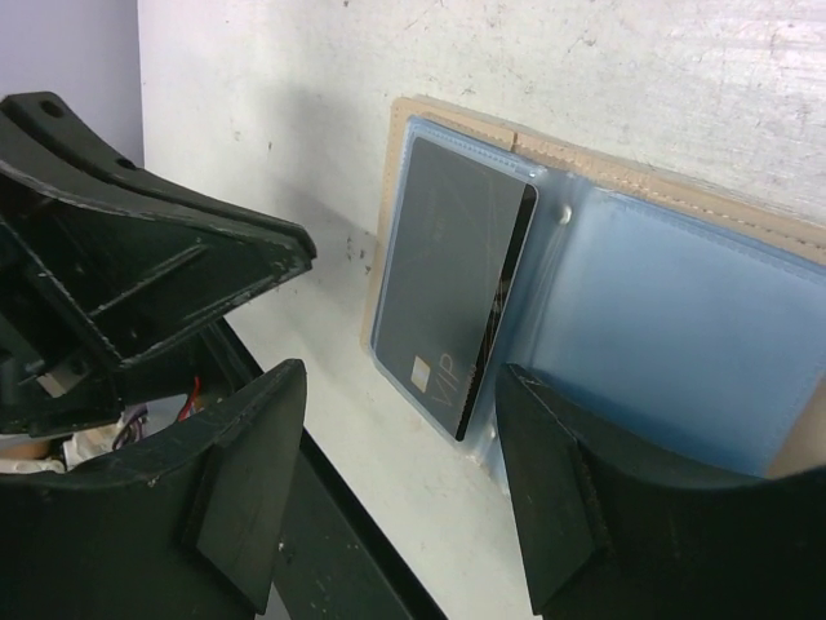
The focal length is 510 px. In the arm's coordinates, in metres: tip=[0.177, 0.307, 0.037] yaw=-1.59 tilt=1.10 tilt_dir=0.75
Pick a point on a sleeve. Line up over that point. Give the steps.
Sleeve: pixel (456, 278)
Spot straight below the gripper: (454, 360)
Error right in the picture ≈ 0.003 m
Error up in the picture ≈ 0.026 m
Picture right, in the arm's axes = (cos(yaw), sin(yaw)) = (cos(-1.59), sin(-1.59)) = (-0.019, -1.000)
Picture up, in the arm's axes = (-sin(yaw), cos(yaw)) = (1.000, -0.019)
Move = error right × picture right + error up × picture up = 0.003 × (-0.019, -1.000) + 0.026 × (1.000, -0.019) = (0.026, -0.003) m
New position = tip + move = (0.177, 0.307) + (0.026, -0.003) = (0.203, 0.304) m
Length of the move = √(0.026² + (-0.003)²) = 0.026 m
Lined up before the move (within 0.02 m)? 0.026 ≥ 0.02, so no
